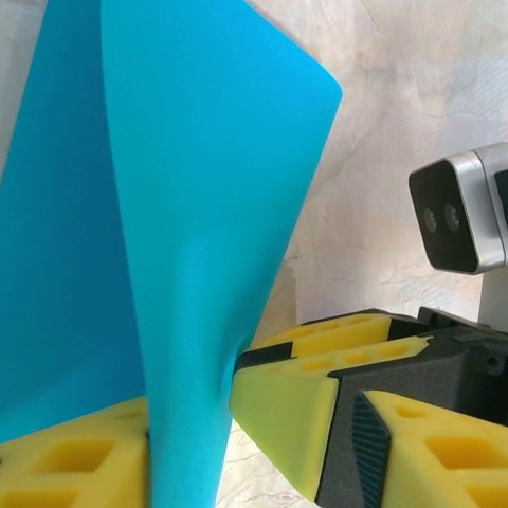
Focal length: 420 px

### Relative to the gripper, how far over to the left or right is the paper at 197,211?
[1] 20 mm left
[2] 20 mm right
[1]

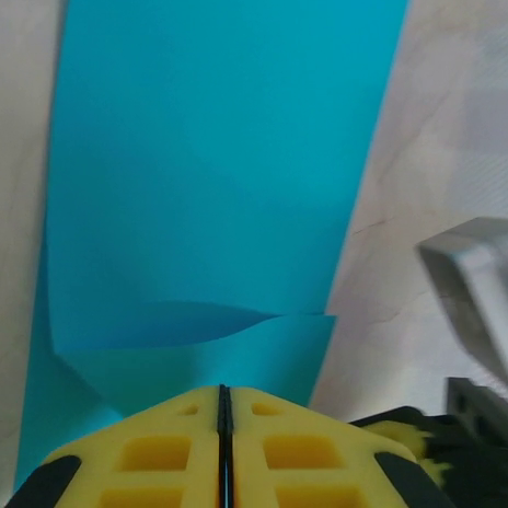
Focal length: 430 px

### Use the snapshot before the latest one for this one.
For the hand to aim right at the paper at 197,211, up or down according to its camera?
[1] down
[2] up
[2]

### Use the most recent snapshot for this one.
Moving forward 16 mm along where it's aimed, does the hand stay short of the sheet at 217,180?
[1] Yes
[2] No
[1]

